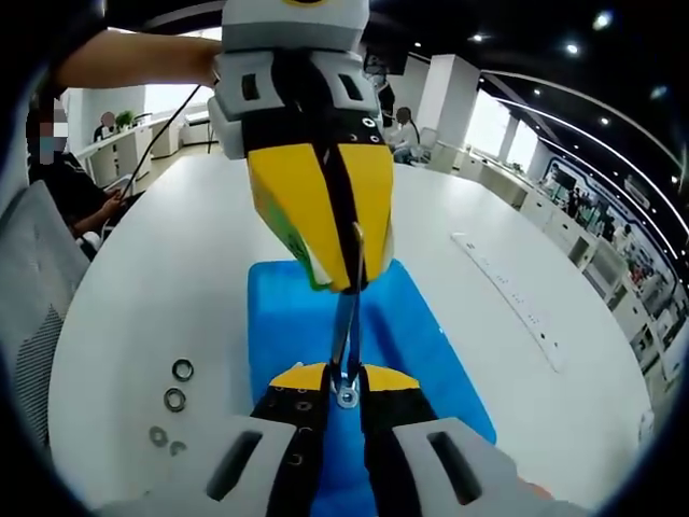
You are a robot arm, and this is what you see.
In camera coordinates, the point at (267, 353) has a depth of 15.6 cm.
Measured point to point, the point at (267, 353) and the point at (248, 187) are 32.0 cm apart.
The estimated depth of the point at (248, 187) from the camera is 37.1 cm.
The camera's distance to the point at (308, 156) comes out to 6.7 cm.
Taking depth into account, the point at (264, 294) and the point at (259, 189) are 11.3 cm apart.
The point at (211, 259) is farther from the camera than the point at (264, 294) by 5.8 cm.
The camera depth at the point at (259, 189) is 6.6 cm.
